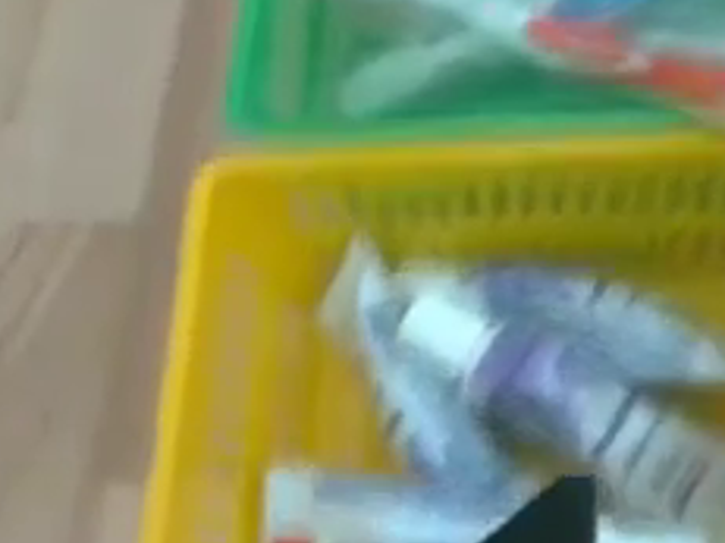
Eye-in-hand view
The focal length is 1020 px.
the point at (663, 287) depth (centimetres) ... 26.4
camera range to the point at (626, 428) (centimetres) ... 23.0
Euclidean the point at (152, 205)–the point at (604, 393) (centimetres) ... 15.5
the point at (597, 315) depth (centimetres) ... 24.1
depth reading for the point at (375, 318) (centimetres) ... 25.1
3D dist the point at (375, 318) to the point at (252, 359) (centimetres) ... 3.0
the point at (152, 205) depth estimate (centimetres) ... 32.3
